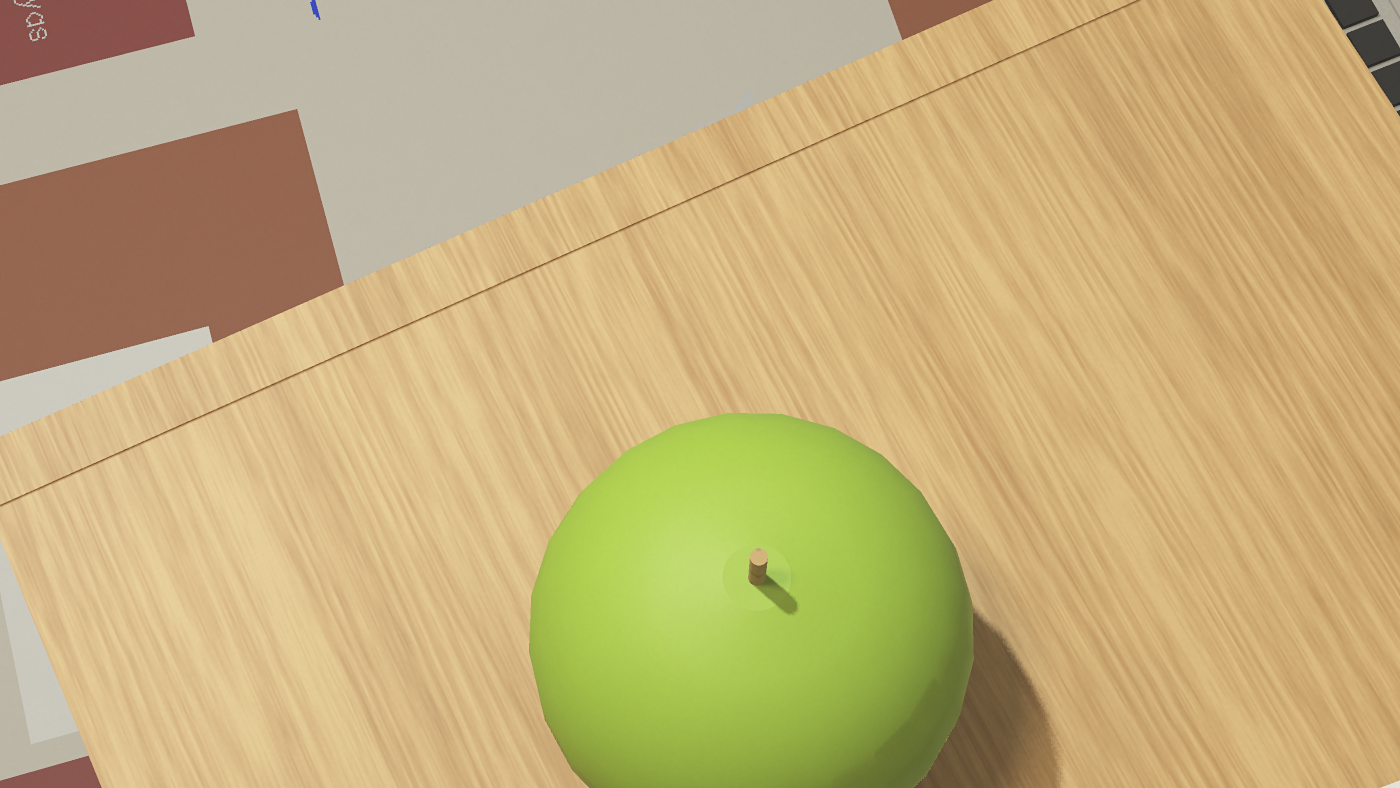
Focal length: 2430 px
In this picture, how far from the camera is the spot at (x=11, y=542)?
approximately 41.2 cm
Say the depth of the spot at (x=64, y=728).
approximately 87.6 cm
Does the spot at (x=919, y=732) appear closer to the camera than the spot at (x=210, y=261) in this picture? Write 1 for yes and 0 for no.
1
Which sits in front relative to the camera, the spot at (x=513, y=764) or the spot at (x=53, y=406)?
the spot at (x=513, y=764)
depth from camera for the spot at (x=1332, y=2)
approximately 96.5 cm
